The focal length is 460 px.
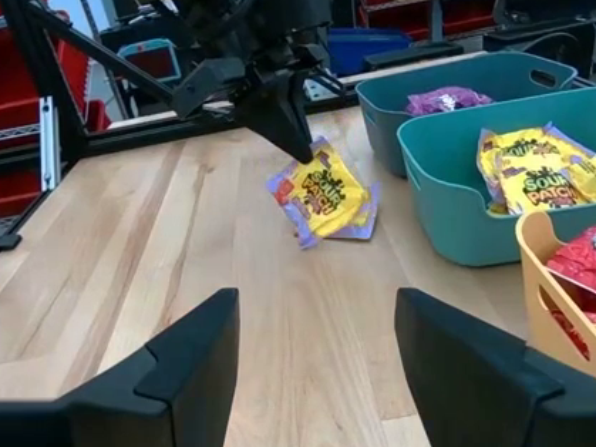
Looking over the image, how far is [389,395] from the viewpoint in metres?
0.273

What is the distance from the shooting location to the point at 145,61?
2597 millimetres

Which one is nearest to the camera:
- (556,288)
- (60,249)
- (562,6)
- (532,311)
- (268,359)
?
(556,288)

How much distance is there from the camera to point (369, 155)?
22.28 inches

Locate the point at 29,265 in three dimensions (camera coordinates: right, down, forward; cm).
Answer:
(-28.3, 4.4, 46.8)

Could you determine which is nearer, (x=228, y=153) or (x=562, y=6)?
(x=228, y=153)

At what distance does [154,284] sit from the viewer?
0.405 meters

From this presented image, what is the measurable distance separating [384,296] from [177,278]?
182 mm

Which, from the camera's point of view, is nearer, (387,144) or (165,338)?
(165,338)

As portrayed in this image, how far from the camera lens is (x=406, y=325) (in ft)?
0.327

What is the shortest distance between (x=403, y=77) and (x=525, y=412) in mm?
549

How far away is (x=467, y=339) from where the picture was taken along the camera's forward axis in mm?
79

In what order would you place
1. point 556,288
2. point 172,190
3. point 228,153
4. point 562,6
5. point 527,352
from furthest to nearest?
point 562,6 > point 228,153 > point 172,190 > point 556,288 > point 527,352

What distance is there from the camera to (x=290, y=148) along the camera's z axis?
40.1 centimetres

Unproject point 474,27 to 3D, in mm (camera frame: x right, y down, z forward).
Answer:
(1187, -1322, 3158)

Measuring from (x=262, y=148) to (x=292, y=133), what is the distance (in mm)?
258

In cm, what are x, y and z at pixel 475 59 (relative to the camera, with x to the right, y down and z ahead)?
(21.4, -19.9, 56.6)

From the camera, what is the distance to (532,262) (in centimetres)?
23.5

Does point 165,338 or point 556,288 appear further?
point 556,288

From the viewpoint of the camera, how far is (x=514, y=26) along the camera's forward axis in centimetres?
298.4

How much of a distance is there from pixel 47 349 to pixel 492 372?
0.368 metres

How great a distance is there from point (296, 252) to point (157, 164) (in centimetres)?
33.9

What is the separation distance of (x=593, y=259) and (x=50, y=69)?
0.742 m
